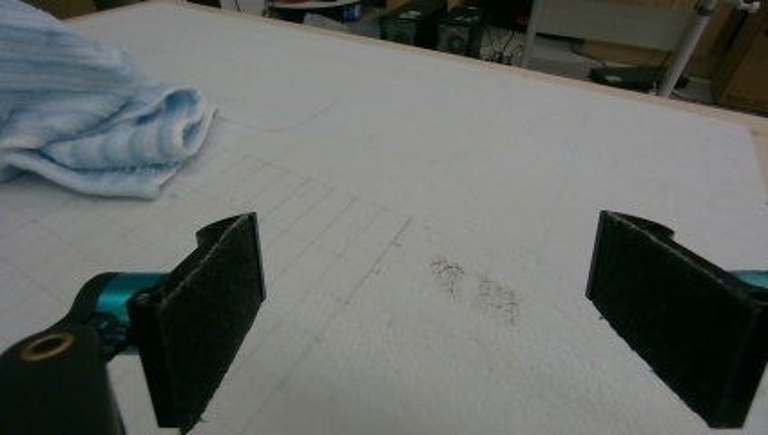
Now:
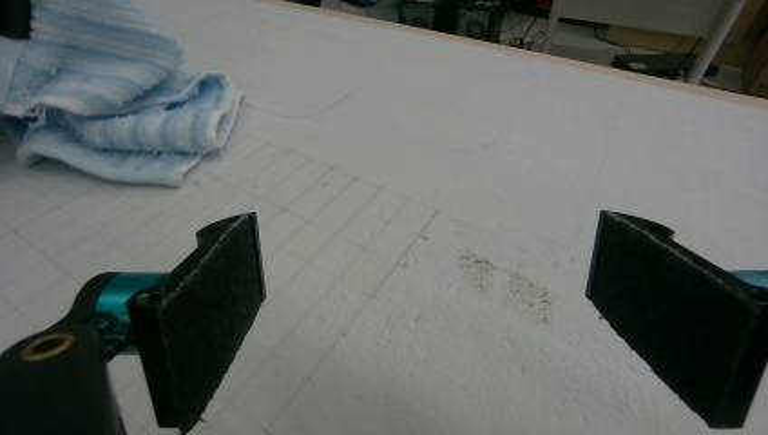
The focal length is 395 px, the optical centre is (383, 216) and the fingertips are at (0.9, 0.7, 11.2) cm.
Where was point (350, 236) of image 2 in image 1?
[325, 245]
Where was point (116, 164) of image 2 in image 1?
[91, 179]
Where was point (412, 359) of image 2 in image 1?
[383, 362]
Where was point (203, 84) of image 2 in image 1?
[173, 98]
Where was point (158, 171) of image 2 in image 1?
[133, 184]
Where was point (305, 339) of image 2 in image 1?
[279, 345]
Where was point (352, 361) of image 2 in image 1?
[325, 365]
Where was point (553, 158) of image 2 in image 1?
[522, 167]
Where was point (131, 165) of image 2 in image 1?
[106, 180]
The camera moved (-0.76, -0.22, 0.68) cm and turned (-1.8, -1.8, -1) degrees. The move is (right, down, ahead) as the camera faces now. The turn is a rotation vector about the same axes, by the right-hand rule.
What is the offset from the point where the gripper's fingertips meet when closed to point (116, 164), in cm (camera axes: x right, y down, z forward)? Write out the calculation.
Match in image 1: (91, 179)
Lens distortion: small
Without the rotation = (91, 179) rotated by (1.8, 1.8, 1) degrees = (110, 163)
Parallax in x = 110 − 116 = -6 px, too small to triangulate
Estimated depth ≈ 25.7 cm
Right of the camera ≈ -17.5 cm
Down from the camera ≈ -3.5 cm
From the fingertips = (right, down, depth) − fingertips = (-17.5, -3.5, 25.7) − (0.9, 0.7, 11.2) = (-18.4, -4.2, 14.5) cm
Between the fingers? no
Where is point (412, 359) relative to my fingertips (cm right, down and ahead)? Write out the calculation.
Match in image 1: (383, 362)
Lens distortion: small
Without the rotation = (383, 362) rotated by (1.8, 1.8, 1) degrees = (393, 348)
Parallax in x = 393 − 412 = -19 px
Pixels from centre = 393 − 383 = 10 px
Depth = (focal length × move right − pixels from centre × move ahead) / parallax = (395 × (-0.76) − 10 × 0.68) / (-19) = (-300.2 − 6.8) / (-19) = -307 / (-19) = 16.2 cm
Right of the camera = (x − centre x) × depth / focal length = (412 − 383) × 16.2 / 395 = 1.2 cm
Down from the camera = (y − centre y) × depth / focal length = (359 − 216) × 16.2 / 395 = 5.9 cm
From the fingertips = (right, down, depth) − fingertips = (1.2, 5.9, 16.2) − (0.9, 0.7, 11.2) = (0.3, 5.2, 5.0) cm
Between the fingers? no
